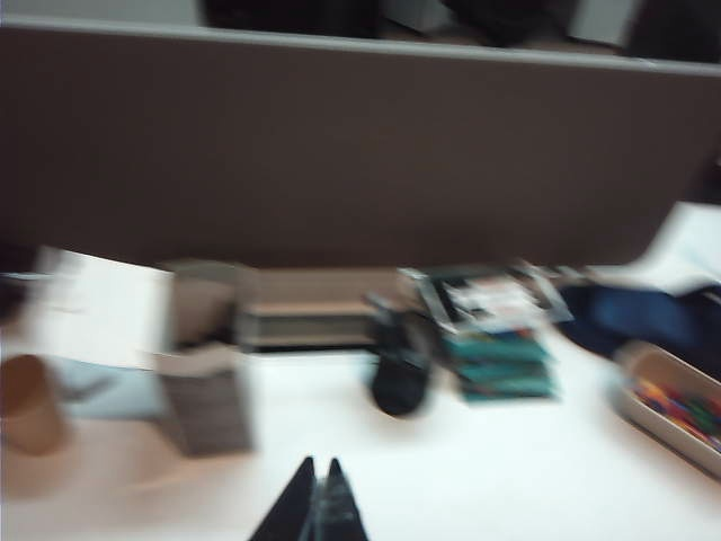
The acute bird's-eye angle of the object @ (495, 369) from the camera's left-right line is 9 degrees.
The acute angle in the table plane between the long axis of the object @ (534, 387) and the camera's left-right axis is 5 degrees.
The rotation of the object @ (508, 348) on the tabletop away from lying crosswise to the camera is 4 degrees.
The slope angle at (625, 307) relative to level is 18 degrees.
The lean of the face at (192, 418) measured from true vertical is 2 degrees.
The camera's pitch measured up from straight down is 47 degrees.
